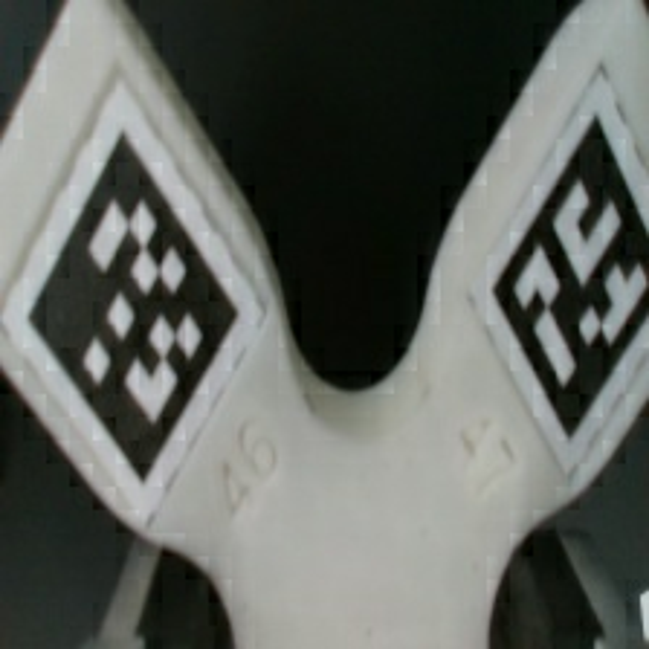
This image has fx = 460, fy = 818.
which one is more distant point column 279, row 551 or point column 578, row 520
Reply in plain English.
Looks like point column 578, row 520.
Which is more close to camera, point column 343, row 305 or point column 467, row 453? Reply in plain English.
Point column 467, row 453, I think.
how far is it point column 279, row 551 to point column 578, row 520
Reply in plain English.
About 8.8 cm, straight-line.
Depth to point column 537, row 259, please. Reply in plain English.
Estimated at 6.6 cm.
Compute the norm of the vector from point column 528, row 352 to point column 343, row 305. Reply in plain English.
About 4.6 cm, straight-line.
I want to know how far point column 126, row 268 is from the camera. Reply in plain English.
It's 6.0 cm away.
